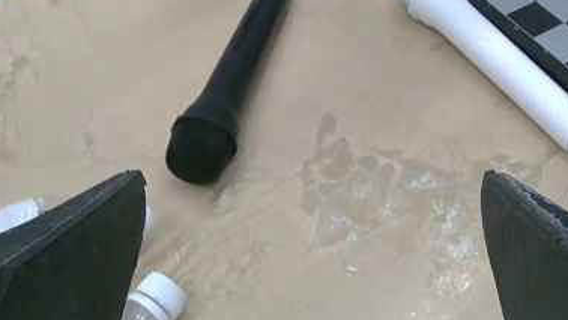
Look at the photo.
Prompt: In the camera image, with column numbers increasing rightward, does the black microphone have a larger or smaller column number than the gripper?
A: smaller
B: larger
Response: A

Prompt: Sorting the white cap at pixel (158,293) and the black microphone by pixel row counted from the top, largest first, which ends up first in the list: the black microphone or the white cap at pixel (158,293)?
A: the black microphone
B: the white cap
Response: B

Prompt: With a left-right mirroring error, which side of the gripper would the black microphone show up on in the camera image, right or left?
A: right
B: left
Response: A

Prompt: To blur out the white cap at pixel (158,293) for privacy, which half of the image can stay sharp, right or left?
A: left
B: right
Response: B

